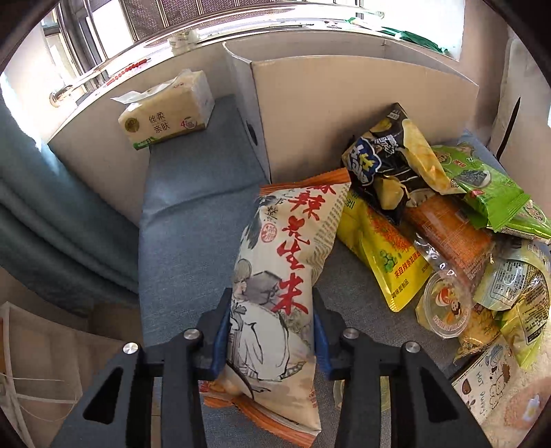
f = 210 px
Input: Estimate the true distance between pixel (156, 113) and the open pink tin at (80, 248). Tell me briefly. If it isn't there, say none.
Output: none
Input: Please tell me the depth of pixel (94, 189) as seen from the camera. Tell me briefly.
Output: The camera is separated from pixel (94, 189) by 0.394 m.
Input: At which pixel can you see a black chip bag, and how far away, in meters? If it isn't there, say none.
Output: (382, 165), 0.116 m
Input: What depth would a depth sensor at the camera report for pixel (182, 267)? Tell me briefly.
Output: Seen from the camera, pixel (182, 267) lies at a depth of 0.168 m.
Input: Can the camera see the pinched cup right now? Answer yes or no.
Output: no
